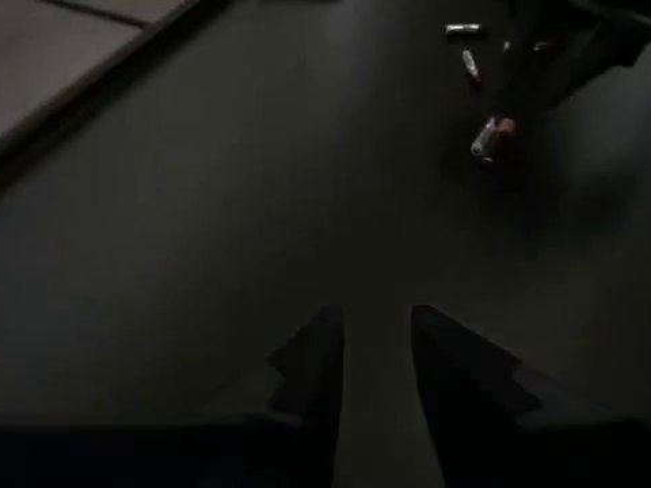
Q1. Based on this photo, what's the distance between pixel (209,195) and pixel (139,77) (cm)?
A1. Best guess: 21.4 cm.

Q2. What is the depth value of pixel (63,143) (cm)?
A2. Somewhere near 43.8 cm.

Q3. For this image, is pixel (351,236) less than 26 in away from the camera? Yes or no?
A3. yes

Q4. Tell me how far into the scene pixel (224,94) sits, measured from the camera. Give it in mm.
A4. 456 mm, roughly.

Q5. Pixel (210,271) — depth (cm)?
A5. It's 33.0 cm away.

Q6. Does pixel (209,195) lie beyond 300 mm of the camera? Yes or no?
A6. yes

